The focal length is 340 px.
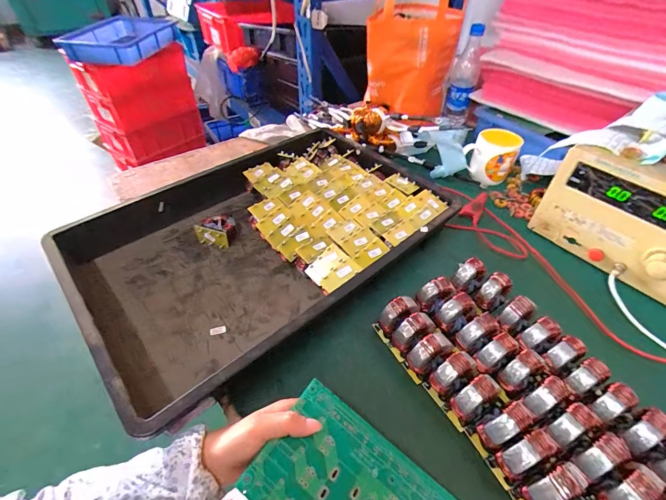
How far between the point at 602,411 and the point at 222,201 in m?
0.631

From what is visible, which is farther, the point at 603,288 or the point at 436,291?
the point at 603,288

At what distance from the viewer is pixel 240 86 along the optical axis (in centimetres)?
141.1

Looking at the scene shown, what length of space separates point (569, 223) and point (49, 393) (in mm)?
1693

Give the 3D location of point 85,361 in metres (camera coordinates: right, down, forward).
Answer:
(-0.973, 0.438, 1.325)

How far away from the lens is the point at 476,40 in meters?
0.790

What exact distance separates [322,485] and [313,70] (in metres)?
0.989

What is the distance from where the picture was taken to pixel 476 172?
2.336 ft

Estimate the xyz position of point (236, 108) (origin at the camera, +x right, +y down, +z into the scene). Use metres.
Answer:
(-0.410, -0.604, 1.438)

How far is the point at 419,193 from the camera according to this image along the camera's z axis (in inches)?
23.33

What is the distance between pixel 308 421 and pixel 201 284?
289 millimetres

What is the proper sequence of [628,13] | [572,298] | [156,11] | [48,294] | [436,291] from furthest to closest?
[156,11] > [48,294] > [628,13] > [572,298] > [436,291]

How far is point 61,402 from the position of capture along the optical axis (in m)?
1.236

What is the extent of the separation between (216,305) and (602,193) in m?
0.600

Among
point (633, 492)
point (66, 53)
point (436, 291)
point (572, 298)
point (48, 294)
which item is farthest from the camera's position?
point (48, 294)

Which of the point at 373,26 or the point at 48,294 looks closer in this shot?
the point at 373,26

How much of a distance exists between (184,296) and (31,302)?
1519mm

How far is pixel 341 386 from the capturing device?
0.410 m

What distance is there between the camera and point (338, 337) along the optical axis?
0.448 m

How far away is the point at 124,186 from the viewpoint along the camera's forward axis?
690mm

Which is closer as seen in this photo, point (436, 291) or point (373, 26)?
point (436, 291)

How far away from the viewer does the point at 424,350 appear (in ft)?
1.300

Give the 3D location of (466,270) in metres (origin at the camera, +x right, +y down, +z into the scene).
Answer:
(0.189, 0.029, 0.478)
